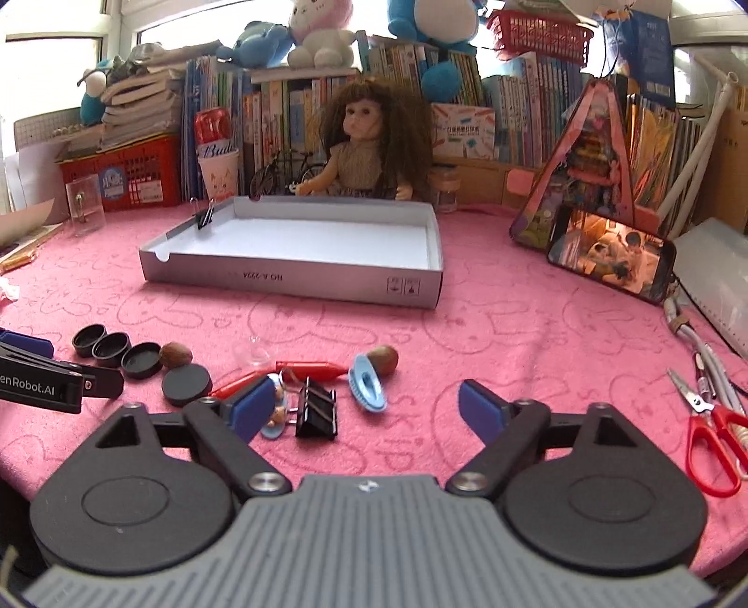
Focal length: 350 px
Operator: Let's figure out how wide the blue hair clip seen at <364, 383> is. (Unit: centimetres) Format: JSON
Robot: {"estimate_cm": 1.8}
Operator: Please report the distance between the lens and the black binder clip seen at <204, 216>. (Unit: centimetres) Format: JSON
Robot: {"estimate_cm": 41.7}
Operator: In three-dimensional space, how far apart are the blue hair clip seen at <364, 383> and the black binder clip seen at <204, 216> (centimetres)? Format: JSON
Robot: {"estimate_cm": 34.3}
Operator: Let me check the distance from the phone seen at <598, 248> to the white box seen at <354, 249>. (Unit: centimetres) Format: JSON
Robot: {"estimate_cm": 29.9}
